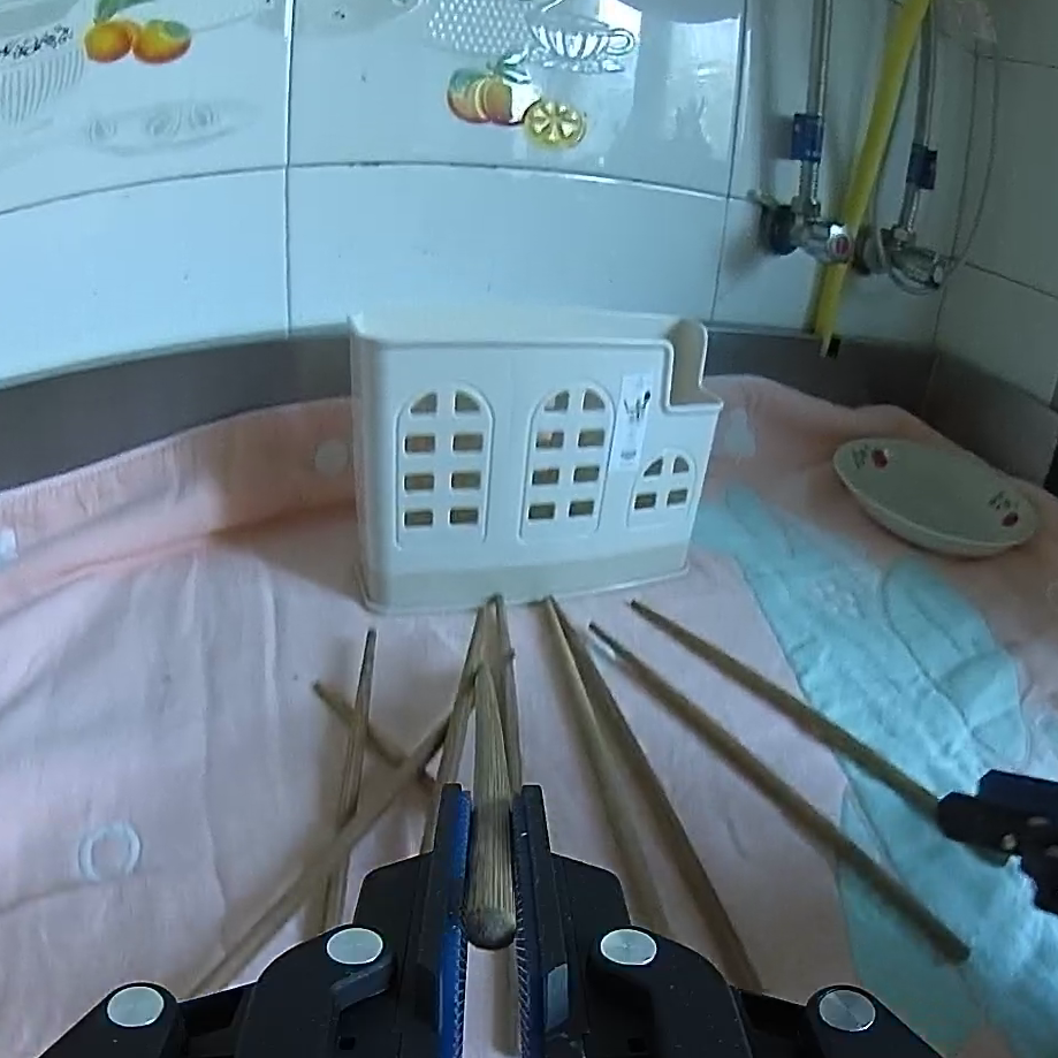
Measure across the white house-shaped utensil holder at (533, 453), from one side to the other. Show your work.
Actual size ~ 15.6 cm
Edge pixels: (533, 310), (544, 596)
Size in the image = sqrt((544 - 533)**2 + (596 - 310)**2) = 286 px
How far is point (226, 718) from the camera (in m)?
0.292
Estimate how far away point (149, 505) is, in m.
0.383
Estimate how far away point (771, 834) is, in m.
0.259
